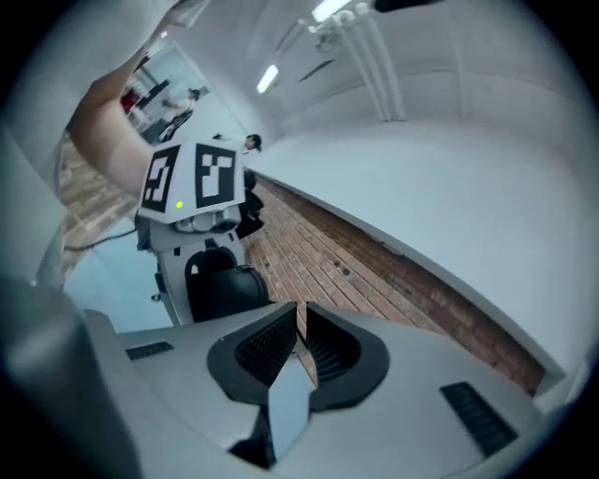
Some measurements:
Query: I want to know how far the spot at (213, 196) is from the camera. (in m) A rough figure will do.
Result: 0.11 m or so.
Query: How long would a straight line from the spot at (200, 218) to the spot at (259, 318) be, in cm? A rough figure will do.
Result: About 10 cm, straight-line.
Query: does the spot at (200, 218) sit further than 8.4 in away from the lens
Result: No.
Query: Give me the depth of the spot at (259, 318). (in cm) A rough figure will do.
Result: The depth is 8 cm.
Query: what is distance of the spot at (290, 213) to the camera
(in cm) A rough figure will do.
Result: That's 128 cm.
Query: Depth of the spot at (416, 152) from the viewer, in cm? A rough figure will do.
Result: Approximately 73 cm.
